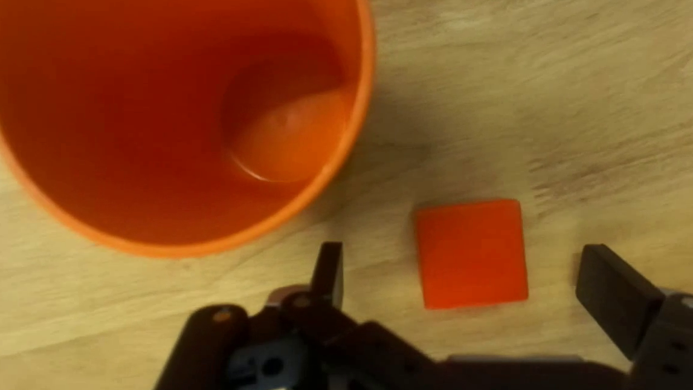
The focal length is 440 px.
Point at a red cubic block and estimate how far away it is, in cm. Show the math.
Location: (472, 255)
Opposite edges: (417, 259), (524, 249)
Span in pixels = √((524 − 417)² + (259 − 249)²) = 107 px
Physical span ≈ 3.4 cm
Distance from the camera = focal length × physical span ÷ span in pixels = 440 × 3.4 ÷ 107 = 14.0 cm
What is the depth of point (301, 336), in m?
0.106
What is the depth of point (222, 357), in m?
0.093
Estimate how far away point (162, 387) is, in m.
0.085
